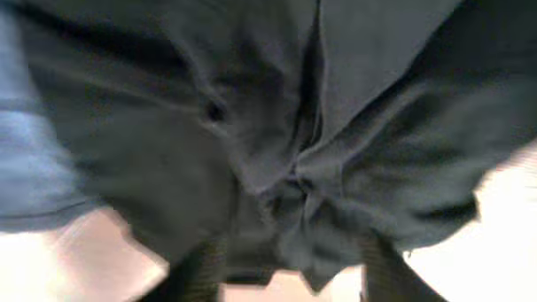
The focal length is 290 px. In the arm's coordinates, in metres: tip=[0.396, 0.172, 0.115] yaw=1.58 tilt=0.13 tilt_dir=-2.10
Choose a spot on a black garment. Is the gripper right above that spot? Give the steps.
Black garment: pixel (292, 116)
Going straight down, the gripper lands at: (293, 170)
Gap right in the picture ≈ -0.001 m
Gap up in the picture ≈ 0.028 m
Picture right, in the arm's axes = (cos(yaw), sin(yaw)) = (cos(1.58), sin(1.58)) = (-0.009, 1.000)
Picture up, in the arm's axes = (-sin(yaw), cos(yaw)) = (-1.000, -0.009)
Move = gap right × picture right + gap up × picture up = -0.001 × (-0.009, 1.000) + 0.028 × (-1.000, -0.009) = (-0.028, -0.001) m
Target = tip + move = (0.396, 0.172) + (-0.028, -0.001) = (0.368, 0.171) m
Distance to move = √((-0.028)² + (-0.001)²) = 0.028 m
Lined up (within 0.02 m)? 0.028 ≥ 0.02, so no
